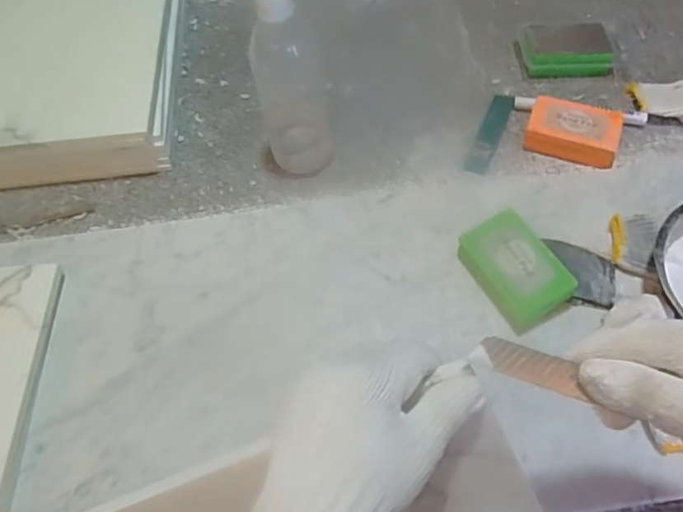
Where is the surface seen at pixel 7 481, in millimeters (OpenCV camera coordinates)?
(-252, 169, 455)

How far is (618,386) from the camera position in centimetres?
28.5

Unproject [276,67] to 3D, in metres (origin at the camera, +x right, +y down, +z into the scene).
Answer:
(-0.059, -0.171, 0.505)

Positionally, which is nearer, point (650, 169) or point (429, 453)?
point (429, 453)

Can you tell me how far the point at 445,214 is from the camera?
560 mm

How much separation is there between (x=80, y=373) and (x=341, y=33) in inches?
19.56

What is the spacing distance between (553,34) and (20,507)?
692 mm

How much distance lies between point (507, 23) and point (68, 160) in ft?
1.79

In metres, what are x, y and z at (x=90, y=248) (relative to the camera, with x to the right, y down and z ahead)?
(-0.245, -0.009, 0.565)

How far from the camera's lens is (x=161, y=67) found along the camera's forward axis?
0.63m

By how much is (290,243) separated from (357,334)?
0.11 m

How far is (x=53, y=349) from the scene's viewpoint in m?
0.51

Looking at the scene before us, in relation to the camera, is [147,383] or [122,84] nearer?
[147,383]

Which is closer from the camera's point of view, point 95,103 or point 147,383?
point 147,383

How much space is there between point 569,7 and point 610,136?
0.845 feet

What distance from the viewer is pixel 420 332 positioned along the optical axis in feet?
1.66

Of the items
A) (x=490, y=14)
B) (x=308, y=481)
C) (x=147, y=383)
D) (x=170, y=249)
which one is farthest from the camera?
(x=490, y=14)

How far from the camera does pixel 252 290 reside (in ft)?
1.76

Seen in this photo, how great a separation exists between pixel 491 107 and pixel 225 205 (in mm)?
318

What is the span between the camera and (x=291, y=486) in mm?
271

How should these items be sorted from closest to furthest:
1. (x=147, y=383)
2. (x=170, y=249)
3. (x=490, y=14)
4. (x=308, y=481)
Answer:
(x=308, y=481)
(x=147, y=383)
(x=170, y=249)
(x=490, y=14)

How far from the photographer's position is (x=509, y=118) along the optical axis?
0.63 metres

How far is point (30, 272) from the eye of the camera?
53.0cm
